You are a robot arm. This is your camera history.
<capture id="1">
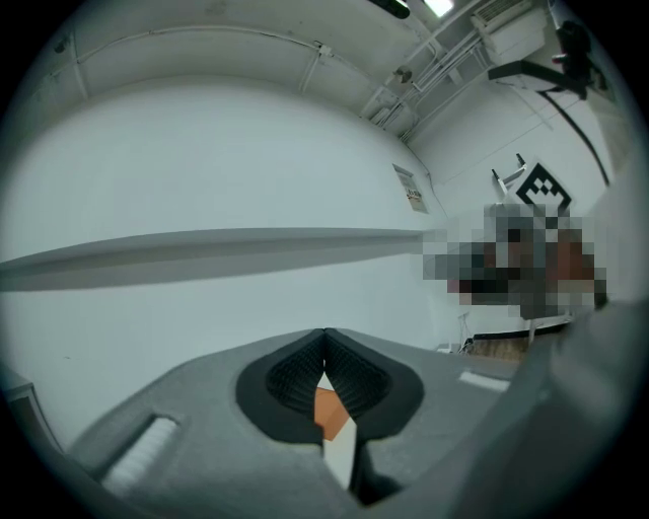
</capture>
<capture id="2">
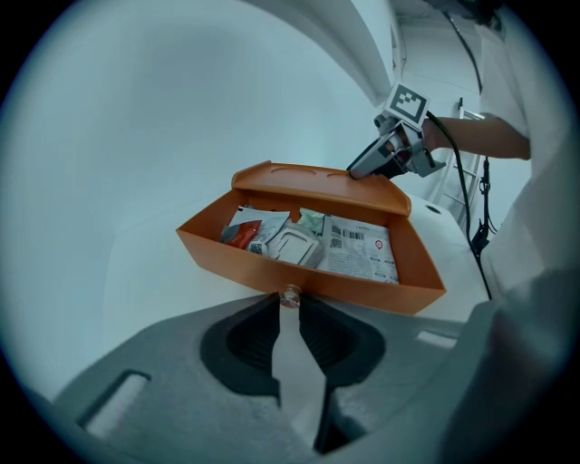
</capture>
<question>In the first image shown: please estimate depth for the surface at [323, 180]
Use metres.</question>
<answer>0.8 metres.</answer>
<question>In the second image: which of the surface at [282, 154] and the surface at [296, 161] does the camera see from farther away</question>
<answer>The surface at [296, 161].</answer>
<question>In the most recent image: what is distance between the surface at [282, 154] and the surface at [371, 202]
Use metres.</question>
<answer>0.4 metres.</answer>
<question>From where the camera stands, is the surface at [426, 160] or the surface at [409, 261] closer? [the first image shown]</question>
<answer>The surface at [409, 261].</answer>
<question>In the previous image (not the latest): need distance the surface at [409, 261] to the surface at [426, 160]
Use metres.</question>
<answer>1.6 metres.</answer>
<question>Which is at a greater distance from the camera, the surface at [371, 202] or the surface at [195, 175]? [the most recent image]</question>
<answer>The surface at [195, 175].</answer>
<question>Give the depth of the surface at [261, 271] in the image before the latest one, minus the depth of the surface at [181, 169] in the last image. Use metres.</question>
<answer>0.4 metres.</answer>
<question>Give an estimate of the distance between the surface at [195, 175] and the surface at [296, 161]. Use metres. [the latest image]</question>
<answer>0.4 metres.</answer>
